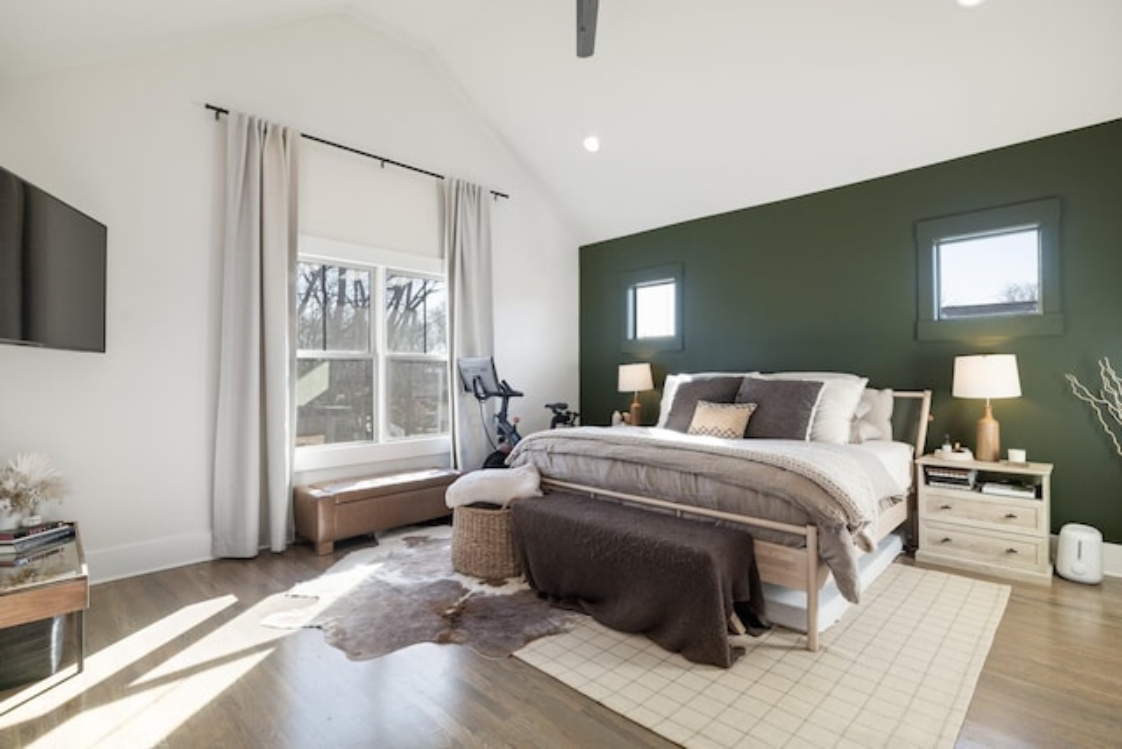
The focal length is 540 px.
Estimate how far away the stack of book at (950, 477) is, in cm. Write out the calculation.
Endpoints: (924, 475), (977, 480)
Actual size ≈ 33.0 cm
Apparent size = √((977 - 924)² + (480 - 475)²) = 53 px
Depth = focal length · actual size / apparent size = 540 · 33.0 / 53 = 336.2 cm
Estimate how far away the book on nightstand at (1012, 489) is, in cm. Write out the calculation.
Endpoints: (980, 486), (1036, 492)
Actual size ≈ 33.2 cm
Apparent size = √((1036 - 980)² + (492 - 486)²) = 56 px
Depth = focal length · actual size / apparent size = 540 · 33.2 / 56 = 320.1 cm
